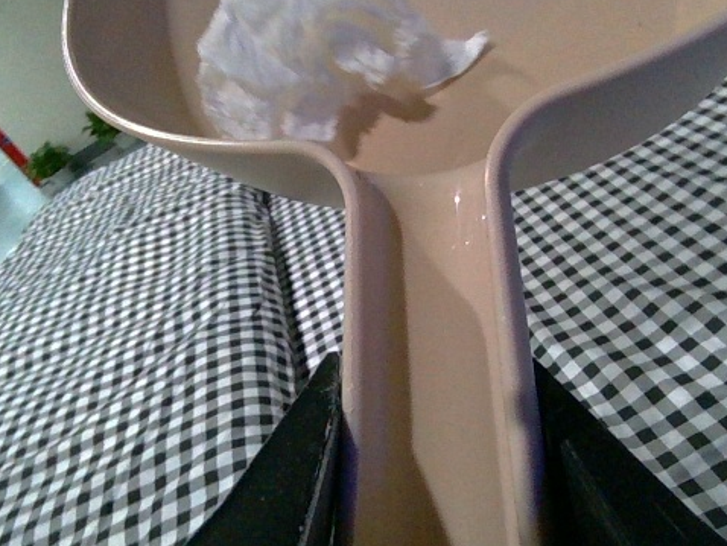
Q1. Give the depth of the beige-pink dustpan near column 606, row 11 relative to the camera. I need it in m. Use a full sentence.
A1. The distance from the camera to the beige-pink dustpan near column 606, row 11 is 0.175 m.

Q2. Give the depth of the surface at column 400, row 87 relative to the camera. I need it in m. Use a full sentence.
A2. The distance from the camera to the surface at column 400, row 87 is 0.181 m.

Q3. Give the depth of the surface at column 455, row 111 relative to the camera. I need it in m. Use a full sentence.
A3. The distance from the camera to the surface at column 455, row 111 is 0.175 m.

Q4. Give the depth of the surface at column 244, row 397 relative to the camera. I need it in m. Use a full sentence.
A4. The distance from the camera to the surface at column 244, row 397 is 0.498 m.

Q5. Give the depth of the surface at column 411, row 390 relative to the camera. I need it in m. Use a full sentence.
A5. The distance from the camera to the surface at column 411, row 390 is 0.096 m.

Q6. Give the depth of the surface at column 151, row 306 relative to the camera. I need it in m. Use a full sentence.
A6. The distance from the camera to the surface at column 151, row 306 is 0.689 m.

